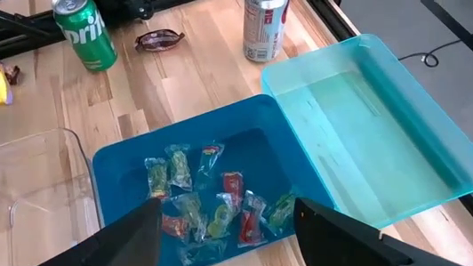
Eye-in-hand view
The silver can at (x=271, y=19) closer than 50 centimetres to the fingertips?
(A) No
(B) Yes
(B)
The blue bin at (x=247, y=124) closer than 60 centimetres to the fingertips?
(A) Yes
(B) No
(A)
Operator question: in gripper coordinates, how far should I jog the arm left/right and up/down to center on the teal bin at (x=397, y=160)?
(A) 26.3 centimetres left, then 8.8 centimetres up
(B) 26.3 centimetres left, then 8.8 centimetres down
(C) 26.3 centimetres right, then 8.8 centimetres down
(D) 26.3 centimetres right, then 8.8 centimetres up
(C)
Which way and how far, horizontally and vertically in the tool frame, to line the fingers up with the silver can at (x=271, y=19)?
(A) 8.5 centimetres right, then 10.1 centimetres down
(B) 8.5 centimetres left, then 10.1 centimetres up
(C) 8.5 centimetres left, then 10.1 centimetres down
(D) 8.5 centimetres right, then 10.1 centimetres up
(D)
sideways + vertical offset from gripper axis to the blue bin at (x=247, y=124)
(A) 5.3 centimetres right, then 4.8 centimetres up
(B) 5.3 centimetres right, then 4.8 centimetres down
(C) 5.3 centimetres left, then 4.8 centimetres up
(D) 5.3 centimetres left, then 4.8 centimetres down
(B)
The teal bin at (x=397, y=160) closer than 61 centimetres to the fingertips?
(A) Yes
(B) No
(A)
